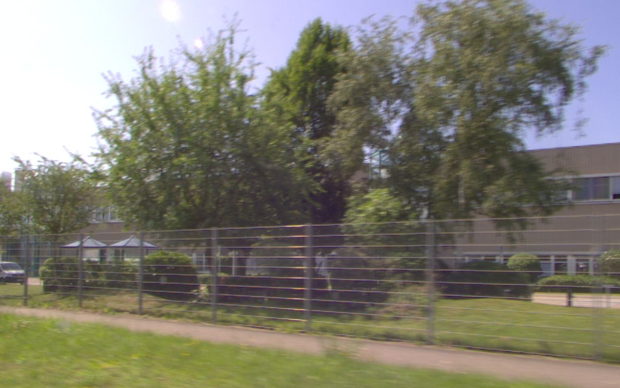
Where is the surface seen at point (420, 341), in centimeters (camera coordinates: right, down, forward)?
(189, 243, 848)

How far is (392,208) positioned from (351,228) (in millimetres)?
1246

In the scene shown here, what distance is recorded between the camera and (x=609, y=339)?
7896mm

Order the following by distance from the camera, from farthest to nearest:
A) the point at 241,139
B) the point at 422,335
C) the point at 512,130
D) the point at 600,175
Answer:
the point at 600,175, the point at 241,139, the point at 512,130, the point at 422,335

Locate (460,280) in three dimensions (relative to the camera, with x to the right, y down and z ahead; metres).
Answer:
(3.97, 2.18, 13.12)

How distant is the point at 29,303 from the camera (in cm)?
1513

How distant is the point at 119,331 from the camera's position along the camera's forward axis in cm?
890

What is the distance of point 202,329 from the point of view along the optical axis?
1019 centimetres

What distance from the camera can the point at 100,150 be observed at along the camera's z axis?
16.5m

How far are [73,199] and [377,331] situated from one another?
12467mm

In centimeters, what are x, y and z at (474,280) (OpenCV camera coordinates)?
(439, 222, 1330)

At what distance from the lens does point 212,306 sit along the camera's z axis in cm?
1272

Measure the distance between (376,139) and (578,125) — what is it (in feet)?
16.8

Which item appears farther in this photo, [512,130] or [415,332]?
[512,130]

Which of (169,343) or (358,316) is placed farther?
(358,316)

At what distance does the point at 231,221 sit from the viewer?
47.6 ft

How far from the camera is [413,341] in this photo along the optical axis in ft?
28.0

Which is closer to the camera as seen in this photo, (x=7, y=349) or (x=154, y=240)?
(x=7, y=349)

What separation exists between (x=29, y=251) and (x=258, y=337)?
9.62 metres

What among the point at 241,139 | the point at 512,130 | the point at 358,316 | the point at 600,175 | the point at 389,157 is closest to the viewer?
the point at 358,316

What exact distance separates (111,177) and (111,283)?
13.0 ft

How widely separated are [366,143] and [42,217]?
11.4 m

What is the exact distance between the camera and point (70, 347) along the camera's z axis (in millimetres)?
7669
